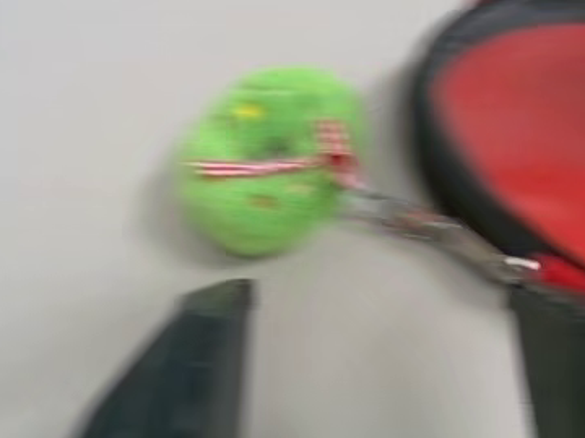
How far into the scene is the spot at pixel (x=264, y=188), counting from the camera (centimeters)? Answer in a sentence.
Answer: The distance from the camera to the spot at pixel (x=264, y=188) is 18.1cm.
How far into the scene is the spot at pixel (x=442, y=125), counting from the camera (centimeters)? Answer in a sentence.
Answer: The distance from the camera to the spot at pixel (x=442, y=125) is 20.2cm.
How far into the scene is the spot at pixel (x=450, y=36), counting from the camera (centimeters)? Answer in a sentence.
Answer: The distance from the camera to the spot at pixel (x=450, y=36) is 24.7cm.
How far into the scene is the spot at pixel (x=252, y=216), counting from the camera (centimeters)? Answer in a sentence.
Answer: The distance from the camera to the spot at pixel (x=252, y=216) is 17.6cm.
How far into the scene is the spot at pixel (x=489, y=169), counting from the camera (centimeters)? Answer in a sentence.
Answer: The distance from the camera to the spot at pixel (x=489, y=169) is 19.0cm.
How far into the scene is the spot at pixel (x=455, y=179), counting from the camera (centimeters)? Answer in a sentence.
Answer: The distance from the camera to the spot at pixel (x=455, y=179) is 18.8cm.
